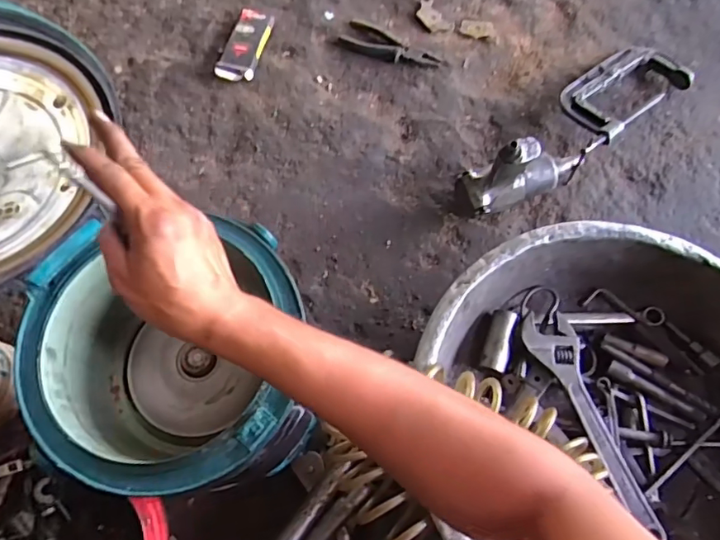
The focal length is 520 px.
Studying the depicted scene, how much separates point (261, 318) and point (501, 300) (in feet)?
1.32

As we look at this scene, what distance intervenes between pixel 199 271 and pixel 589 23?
834mm

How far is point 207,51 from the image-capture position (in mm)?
874

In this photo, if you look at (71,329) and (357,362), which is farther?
(71,329)

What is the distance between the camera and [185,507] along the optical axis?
0.63 meters

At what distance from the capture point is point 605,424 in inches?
25.02

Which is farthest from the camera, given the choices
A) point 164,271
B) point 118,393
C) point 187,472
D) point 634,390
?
point 634,390

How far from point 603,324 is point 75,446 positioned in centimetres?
64.1

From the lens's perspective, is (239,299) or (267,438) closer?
(239,299)

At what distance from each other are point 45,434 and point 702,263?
2.429 ft

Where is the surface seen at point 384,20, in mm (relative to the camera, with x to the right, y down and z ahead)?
(43, -436, 911)

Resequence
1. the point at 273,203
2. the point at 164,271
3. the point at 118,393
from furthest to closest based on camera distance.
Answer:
the point at 273,203 → the point at 118,393 → the point at 164,271

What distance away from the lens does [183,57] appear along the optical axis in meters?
0.87

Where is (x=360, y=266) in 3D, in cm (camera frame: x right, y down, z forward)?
(0.1, -0.5, 74.5)

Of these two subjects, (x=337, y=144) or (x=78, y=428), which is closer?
(x=78, y=428)

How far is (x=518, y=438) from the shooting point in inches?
13.64

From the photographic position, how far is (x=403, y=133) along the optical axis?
830 millimetres

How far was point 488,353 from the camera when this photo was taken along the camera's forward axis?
668 millimetres

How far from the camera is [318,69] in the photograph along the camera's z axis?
873mm

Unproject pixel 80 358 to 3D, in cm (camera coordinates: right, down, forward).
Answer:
(-29.7, 9.4, 55.5)

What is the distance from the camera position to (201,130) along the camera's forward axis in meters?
0.83

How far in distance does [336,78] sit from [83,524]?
725 millimetres

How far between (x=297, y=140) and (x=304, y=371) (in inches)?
21.00
